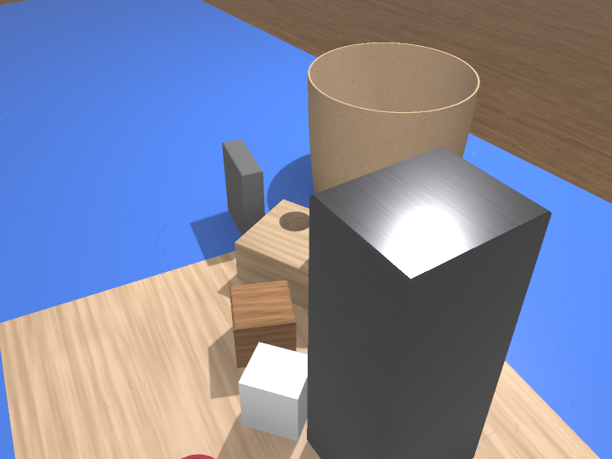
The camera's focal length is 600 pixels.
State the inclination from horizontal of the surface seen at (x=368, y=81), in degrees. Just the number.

88

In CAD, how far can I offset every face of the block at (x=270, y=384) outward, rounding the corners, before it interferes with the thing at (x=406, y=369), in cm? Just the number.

0.4

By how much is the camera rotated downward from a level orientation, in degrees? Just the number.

38

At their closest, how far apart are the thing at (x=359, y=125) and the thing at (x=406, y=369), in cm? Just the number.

14.8

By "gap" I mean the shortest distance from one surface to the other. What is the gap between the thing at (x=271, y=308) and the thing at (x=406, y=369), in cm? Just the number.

4.8

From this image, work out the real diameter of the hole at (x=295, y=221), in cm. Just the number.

2.3

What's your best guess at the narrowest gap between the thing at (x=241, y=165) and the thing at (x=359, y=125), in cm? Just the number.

5.5

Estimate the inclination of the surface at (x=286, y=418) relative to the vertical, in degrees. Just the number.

0

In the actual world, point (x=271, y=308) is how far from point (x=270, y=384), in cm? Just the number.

5.4

